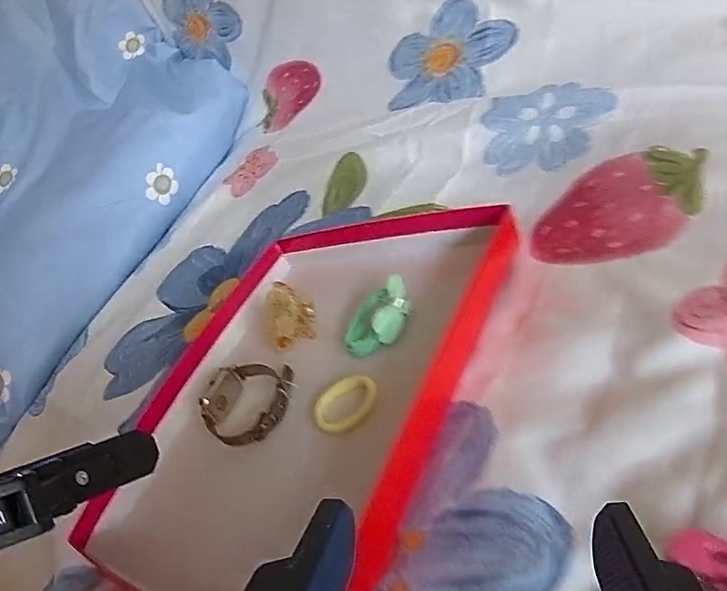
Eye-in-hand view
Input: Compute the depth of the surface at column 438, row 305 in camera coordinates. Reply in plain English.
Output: That's 33.3 cm.
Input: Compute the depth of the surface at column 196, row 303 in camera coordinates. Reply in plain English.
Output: That's 52.0 cm.
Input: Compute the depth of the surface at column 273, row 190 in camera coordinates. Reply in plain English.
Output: That's 59.8 cm.
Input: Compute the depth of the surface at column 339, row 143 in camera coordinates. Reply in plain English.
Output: That's 56.6 cm.
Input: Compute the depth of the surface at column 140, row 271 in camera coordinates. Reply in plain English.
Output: That's 64.7 cm.
